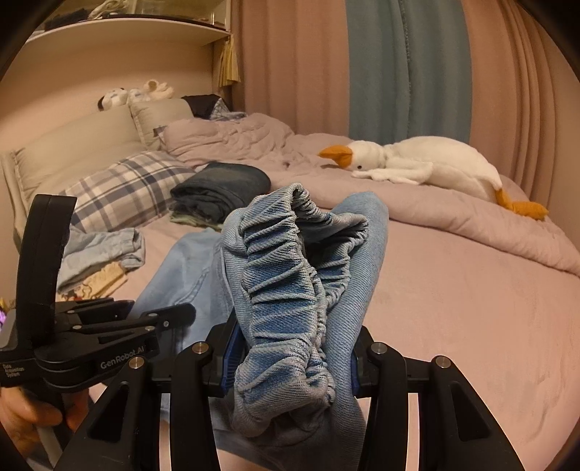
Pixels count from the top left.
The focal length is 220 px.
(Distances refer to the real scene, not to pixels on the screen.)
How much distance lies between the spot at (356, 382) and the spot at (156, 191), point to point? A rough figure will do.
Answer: 72 cm.
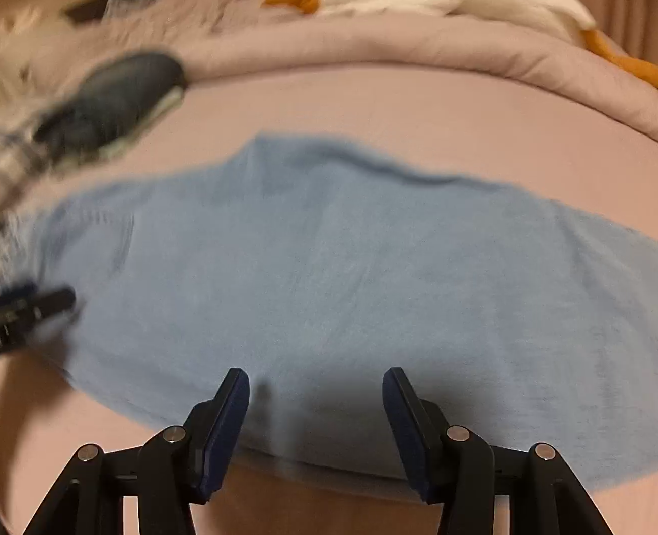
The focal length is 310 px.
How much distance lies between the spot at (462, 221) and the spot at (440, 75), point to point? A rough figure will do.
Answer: 28 cm.
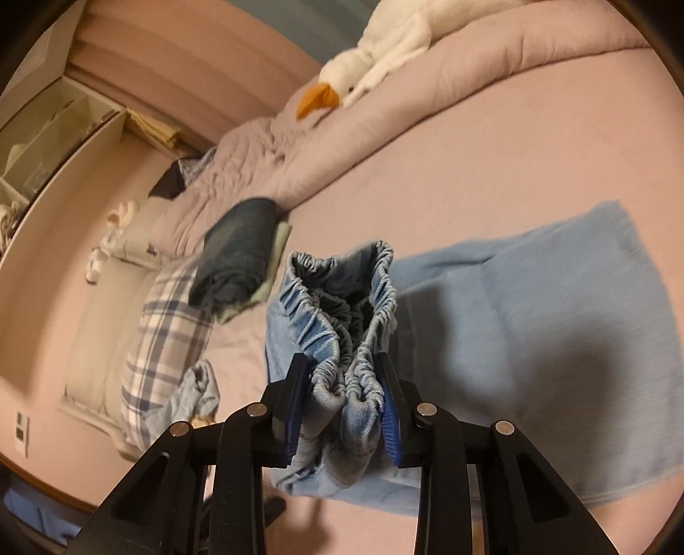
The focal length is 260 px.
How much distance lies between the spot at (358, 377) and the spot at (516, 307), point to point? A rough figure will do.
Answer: 12 cm.
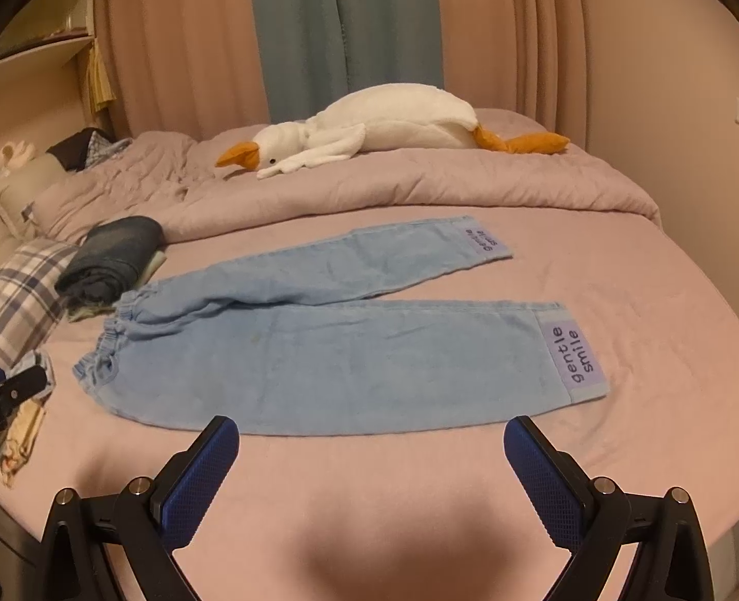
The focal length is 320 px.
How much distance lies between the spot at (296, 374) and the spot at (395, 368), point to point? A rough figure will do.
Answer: 10 cm.
